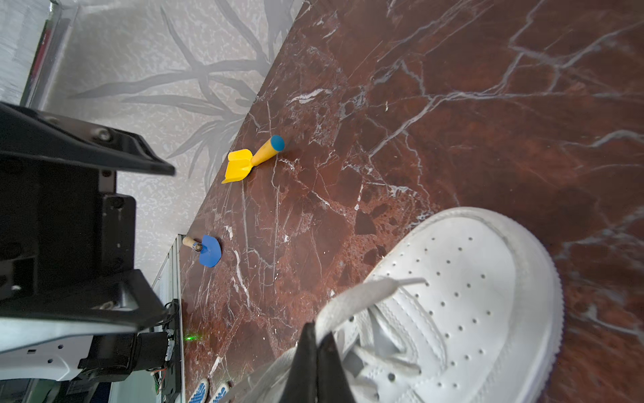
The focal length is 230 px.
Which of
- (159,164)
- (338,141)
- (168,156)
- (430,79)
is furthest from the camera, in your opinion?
(168,156)

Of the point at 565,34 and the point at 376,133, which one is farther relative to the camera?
the point at 376,133

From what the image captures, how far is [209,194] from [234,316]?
1.161ft

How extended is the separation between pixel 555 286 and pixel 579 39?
0.523 feet

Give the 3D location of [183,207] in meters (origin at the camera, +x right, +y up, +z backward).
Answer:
(-0.392, -0.011, -0.684)

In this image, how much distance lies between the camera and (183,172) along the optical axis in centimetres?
63.5

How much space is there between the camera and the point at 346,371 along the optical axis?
0.122m

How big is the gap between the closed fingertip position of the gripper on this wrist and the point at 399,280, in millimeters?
62

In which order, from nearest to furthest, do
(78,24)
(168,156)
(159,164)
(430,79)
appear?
1. (159,164)
2. (430,79)
3. (78,24)
4. (168,156)

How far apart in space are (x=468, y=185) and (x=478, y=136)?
0.127ft

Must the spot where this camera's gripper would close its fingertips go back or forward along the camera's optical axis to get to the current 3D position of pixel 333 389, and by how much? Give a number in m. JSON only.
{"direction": "back", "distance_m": 0.033}

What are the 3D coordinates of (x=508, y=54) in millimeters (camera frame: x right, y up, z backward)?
(156, 112, -182)

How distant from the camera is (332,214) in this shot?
27.1cm

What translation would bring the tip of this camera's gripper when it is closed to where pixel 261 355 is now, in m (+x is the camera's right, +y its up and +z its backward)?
(-0.066, -0.132, -0.198)

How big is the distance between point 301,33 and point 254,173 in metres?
0.292

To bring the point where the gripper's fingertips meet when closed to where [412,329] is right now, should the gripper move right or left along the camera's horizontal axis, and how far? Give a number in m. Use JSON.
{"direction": "right", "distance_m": 0.051}

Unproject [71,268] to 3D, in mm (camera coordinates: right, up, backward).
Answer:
(-152, -38, -142)

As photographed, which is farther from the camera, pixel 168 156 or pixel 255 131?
pixel 168 156

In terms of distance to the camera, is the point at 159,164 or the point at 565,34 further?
the point at 565,34

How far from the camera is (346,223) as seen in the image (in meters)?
0.253

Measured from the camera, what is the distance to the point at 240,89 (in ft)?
1.953

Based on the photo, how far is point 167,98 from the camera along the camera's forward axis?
0.538 m

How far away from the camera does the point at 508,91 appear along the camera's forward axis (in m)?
0.175

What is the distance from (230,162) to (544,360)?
20.22 inches

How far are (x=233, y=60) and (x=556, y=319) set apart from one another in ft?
2.189

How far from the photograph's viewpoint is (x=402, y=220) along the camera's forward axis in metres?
0.208

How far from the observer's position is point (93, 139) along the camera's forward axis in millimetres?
131
